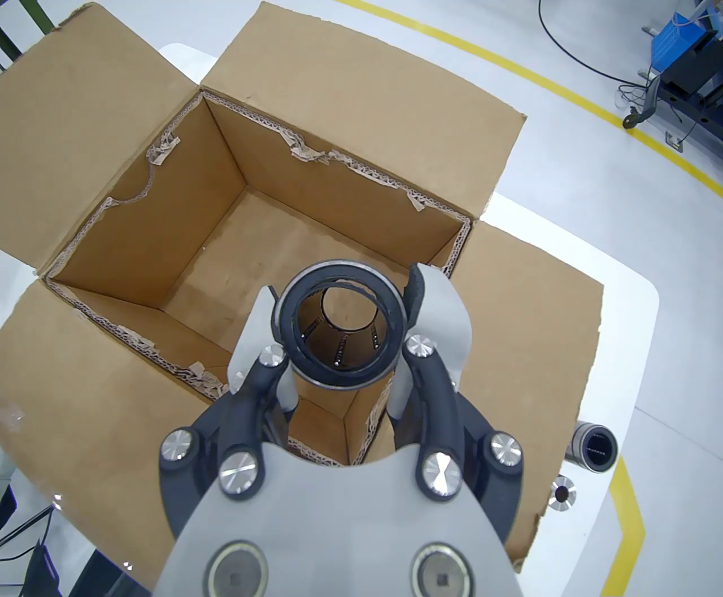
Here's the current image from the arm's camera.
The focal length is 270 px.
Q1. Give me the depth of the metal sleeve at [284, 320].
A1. around 9.9 centimeters

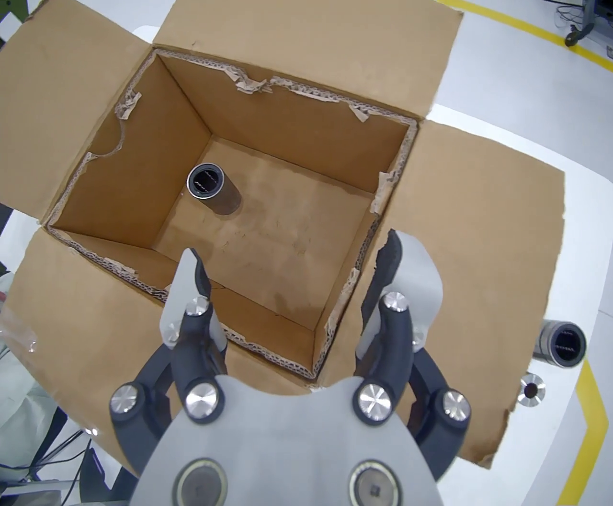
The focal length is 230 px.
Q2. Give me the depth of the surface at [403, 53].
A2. around 19.0 centimeters

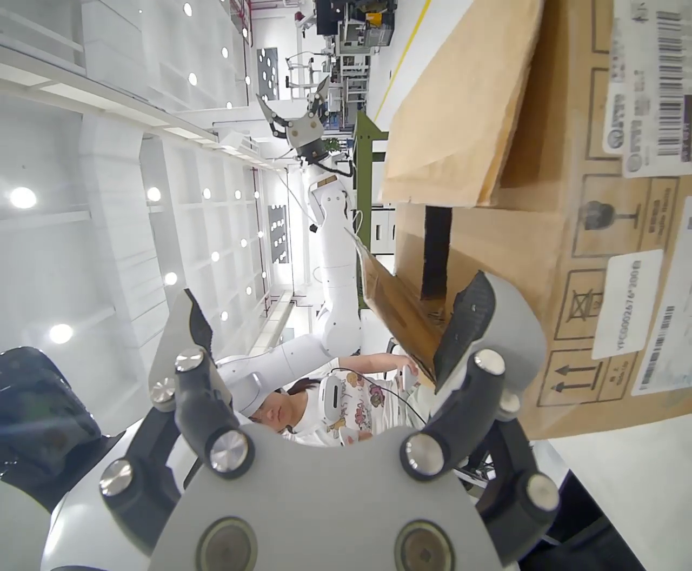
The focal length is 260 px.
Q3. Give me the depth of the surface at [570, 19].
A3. around 7.6 centimeters

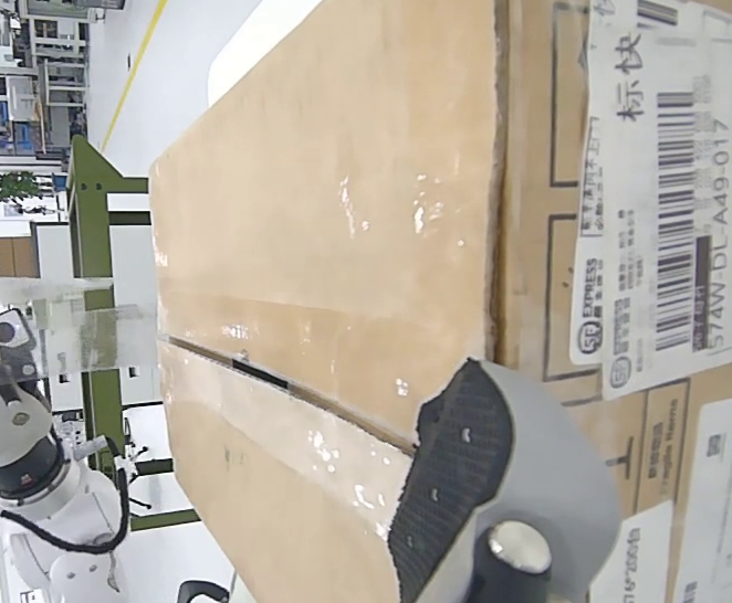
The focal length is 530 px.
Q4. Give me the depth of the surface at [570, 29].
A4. around 11.3 centimeters

